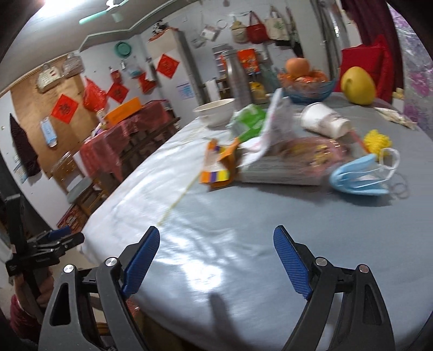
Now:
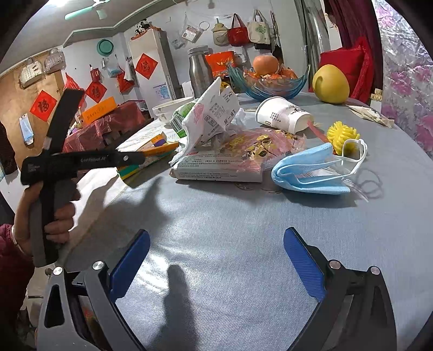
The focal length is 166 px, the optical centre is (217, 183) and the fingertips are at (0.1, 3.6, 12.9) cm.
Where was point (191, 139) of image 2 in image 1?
[264, 148]
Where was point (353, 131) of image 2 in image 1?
[387, 139]
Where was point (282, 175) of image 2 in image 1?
[340, 180]
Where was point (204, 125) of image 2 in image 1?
[271, 135]
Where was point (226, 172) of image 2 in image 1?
[294, 176]
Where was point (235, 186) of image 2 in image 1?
[298, 189]
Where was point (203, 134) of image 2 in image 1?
[270, 142]
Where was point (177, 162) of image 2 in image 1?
[247, 166]
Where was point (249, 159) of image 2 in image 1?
[313, 166]
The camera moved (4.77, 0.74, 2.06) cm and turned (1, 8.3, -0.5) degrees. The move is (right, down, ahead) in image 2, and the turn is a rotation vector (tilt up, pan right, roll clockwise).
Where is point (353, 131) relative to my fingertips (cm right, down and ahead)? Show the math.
In image 1: (387, 139)
Lens distortion: too large to triangulate
Depth: about 14.9 cm
Right of the camera: about 17.1 cm
Down from the camera: about -6.5 cm
From the fingertips = (right, down, depth) - fingertips = (17.1, -6.5, 14.9) - (0.1, 3.6, 12.9) = (17.0, -10.1, 2.0) cm
Would closing now pinch that exact spot? no
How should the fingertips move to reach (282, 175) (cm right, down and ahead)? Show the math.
In image 1: (340, 180)
Lens distortion: too large to triangulate
Depth: about 12.4 cm
Right of the camera: about 5.1 cm
Down from the camera: about -0.6 cm
From the fingertips = (right, down, depth) - fingertips = (5.1, -0.6, 12.4) - (0.1, 3.6, 12.9) = (5.0, -4.2, -0.5) cm
Would closing now pinch that exact spot? no
